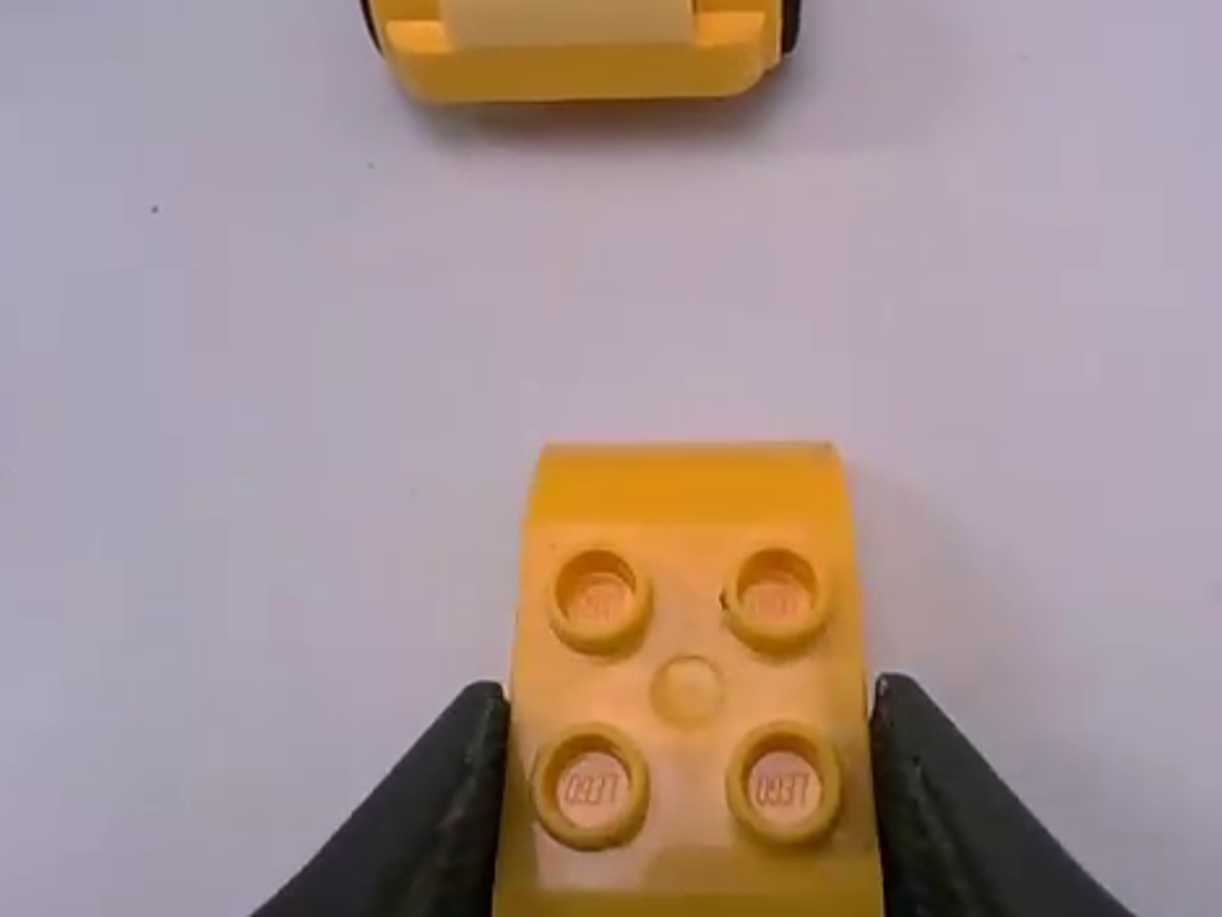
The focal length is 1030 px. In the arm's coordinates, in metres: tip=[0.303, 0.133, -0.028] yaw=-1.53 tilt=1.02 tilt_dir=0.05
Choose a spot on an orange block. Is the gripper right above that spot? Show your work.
Orange block: pixel (686, 699)
Going straight down, the gripper lands at: (696, 738)
Error right in the image ≈ -0.001 m
Error up in the image ≈ 0.001 m
Image right, in the arm's axes = (cos(yaw), sin(yaw)) = (cos(-1.53), sin(-1.53)) = (0.041, -0.999)
Image up, in the arm's axes = (-sin(yaw), cos(yaw)) = (0.999, 0.041)
Move = error right · image right + error up · image up = -0.001 · (0.041, -0.999) + 0.001 · (0.999, 0.041) = (0.001, 0.001) m
New position = tip + move = (0.303, 0.133) + (0.001, 0.001) = (0.304, 0.134) m
Distance to move = √(0.001² + 0.001²) = 0.001 m
Lined up (within 0.02 m)? 0.001 < 0.02, so yes
